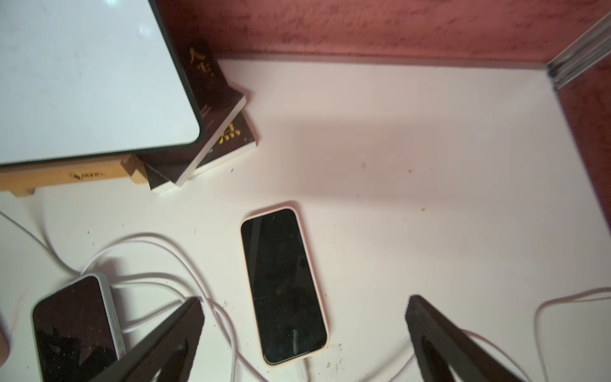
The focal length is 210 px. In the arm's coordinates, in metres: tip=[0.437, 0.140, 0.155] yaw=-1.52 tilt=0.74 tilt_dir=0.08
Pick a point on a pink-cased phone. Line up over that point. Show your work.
Pink-cased phone: at (284, 285)
Where the gripper would land: (305, 275)
Gap right in the picture ≈ -0.026 m
Gap up in the picture ≈ -0.011 m
Picture right, in the arm's axes = (cos(yaw), sin(yaw)) = (cos(-1.52), sin(-1.52)) = (0.051, -0.999)
Picture up, in the arm's axes = (-sin(yaw), cos(yaw)) = (0.999, 0.051)
Move = gap right × picture right + gap up × picture up = -0.026 × (0.051, -0.999) + (-0.011) × (0.999, 0.051) = (-0.012, 0.025) m
New position = tip + move = (0.437, 0.140) + (-0.012, 0.025) = (0.425, 0.165) m
Length of the move = √((-0.012)² + 0.025²) = 0.028 m
Lined up before the move (within 0.02 m)? 0.028 ≥ 0.02, so no
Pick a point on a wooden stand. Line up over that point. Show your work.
Wooden stand: at (66, 175)
Where the gripper would land: (305, 275)
Gap right in the picture ≈ -0.271 m
Gap up in the picture ≈ 0.099 m
Picture right, in the arm's axes = (cos(yaw), sin(yaw)) = (cos(-1.52), sin(-1.52)) = (0.051, -0.999)
Picture up, in the arm's axes = (-sin(yaw), cos(yaw)) = (0.999, 0.051)
Move = gap right × picture right + gap up × picture up = -0.271 × (0.051, -0.999) + 0.099 × (0.999, 0.051) = (0.085, 0.276) m
New position = tip + move = (0.437, 0.140) + (0.085, 0.276) = (0.522, 0.416) m
Length of the move = √(0.085² + 0.276²) = 0.289 m
Lined up before the move (within 0.02 m)? 0.289 ≥ 0.02, so no
